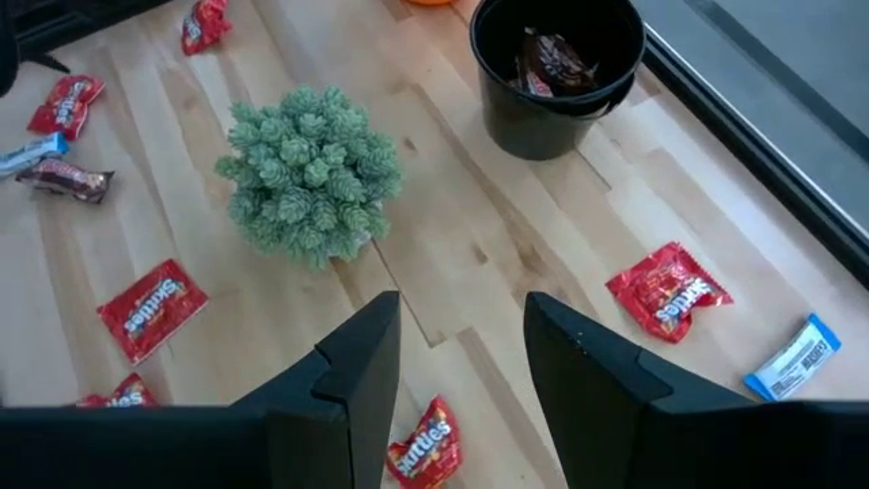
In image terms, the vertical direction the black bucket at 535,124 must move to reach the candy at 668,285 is down.
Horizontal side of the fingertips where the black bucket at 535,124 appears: right
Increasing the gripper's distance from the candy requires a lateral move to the left.
